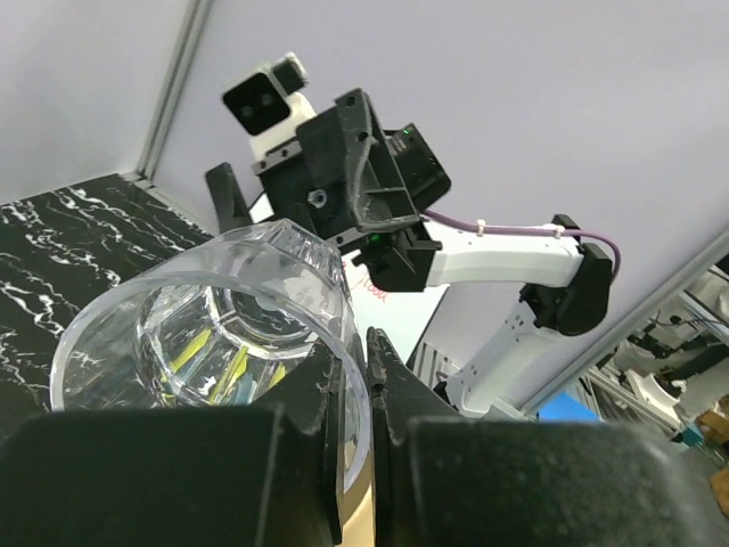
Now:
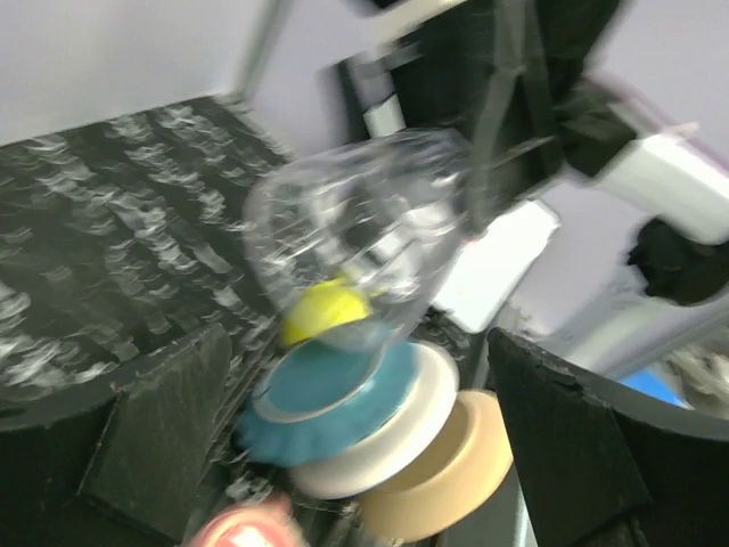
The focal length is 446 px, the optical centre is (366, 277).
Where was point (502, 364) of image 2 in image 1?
on the gripper
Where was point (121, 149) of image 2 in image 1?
[20, 233]
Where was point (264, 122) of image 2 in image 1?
[171, 195]
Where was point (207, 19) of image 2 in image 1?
[106, 105]
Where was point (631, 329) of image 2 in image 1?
[518, 357]
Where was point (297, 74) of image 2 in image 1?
[204, 148]
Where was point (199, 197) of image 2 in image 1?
[104, 274]
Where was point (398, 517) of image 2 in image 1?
out of view
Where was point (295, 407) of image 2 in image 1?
hidden
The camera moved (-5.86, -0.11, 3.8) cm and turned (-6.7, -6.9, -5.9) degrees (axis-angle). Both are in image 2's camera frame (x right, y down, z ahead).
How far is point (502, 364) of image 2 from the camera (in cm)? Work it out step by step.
In image 1: it moves with the camera, so can't triangulate
Estimated depth ≈ 13.7 cm
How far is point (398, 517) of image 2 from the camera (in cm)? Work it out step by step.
In image 1: out of view, so can't triangulate
Estimated depth ≈ 42.0 cm
